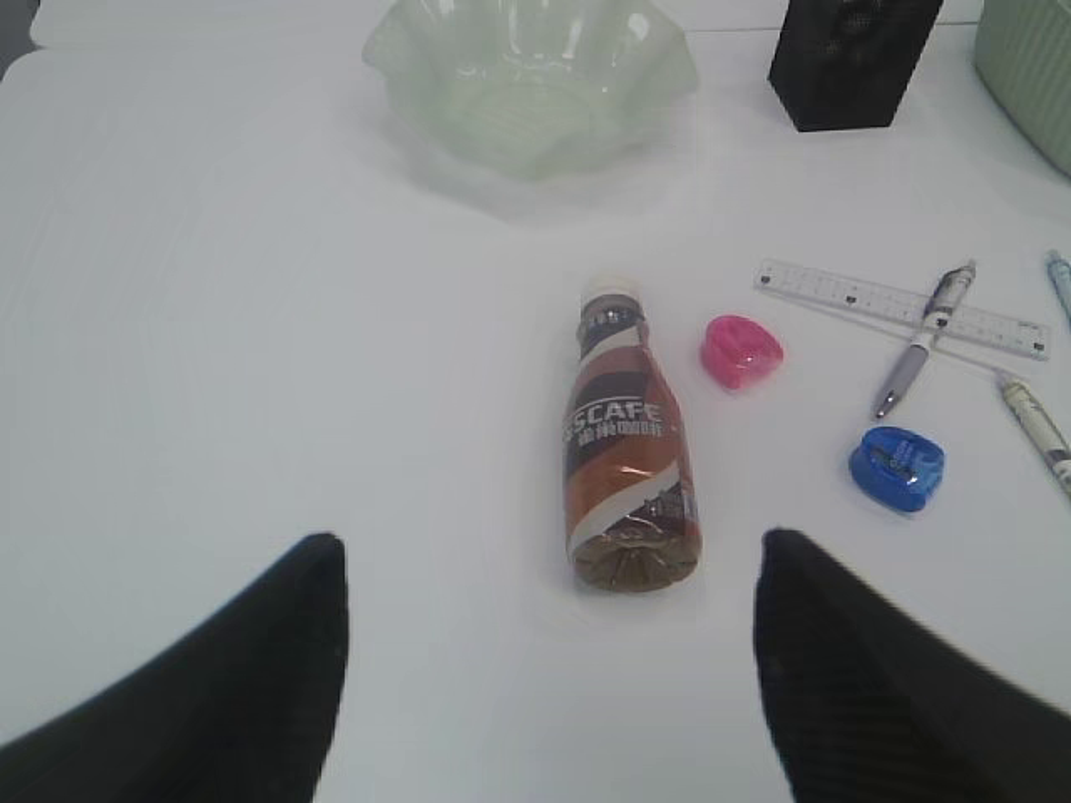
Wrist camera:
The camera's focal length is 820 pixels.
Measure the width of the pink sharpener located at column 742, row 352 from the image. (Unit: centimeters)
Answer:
Just about 4.1 centimeters.
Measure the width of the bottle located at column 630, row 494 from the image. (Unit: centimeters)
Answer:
Just about 5.3 centimeters.
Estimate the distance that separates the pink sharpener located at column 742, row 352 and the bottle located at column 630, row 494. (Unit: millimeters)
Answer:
About 143 millimeters.
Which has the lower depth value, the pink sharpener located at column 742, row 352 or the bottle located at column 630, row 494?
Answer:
It looks like the bottle is nearer.
